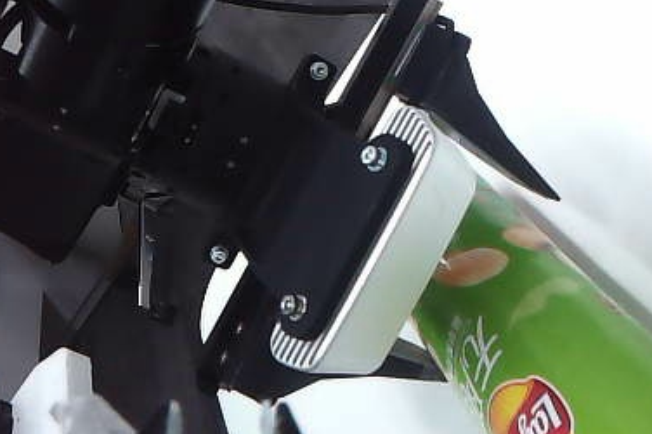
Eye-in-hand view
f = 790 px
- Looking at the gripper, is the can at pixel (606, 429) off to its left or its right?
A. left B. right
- B.
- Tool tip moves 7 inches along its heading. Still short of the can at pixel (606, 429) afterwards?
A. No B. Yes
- A.
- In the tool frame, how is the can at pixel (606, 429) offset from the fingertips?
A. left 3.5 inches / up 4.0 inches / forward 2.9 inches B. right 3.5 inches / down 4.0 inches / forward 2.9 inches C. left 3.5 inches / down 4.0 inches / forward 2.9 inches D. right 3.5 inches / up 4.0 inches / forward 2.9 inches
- B.
